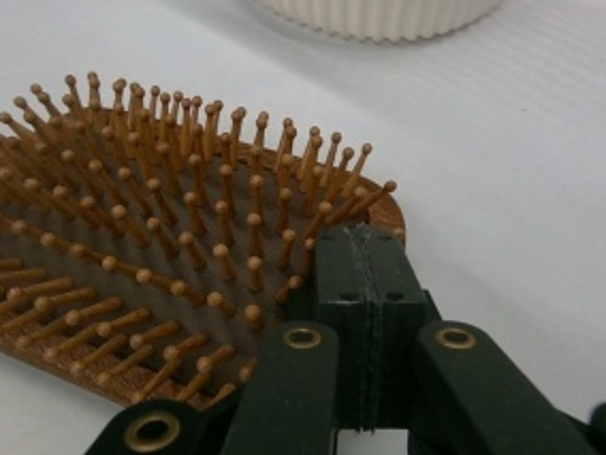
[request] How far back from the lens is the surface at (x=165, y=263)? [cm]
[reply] Its depth is about 10.9 cm.
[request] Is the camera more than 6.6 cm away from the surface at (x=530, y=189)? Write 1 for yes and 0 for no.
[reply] 1
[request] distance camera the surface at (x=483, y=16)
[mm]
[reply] The surface at (x=483, y=16) sits about 201 mm away.
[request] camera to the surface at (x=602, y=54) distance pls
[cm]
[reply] Roughly 18.9 cm from the viewpoint.
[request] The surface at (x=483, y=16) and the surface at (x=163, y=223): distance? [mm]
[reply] Approximately 168 mm.
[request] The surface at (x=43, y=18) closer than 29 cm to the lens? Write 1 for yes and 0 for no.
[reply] 1
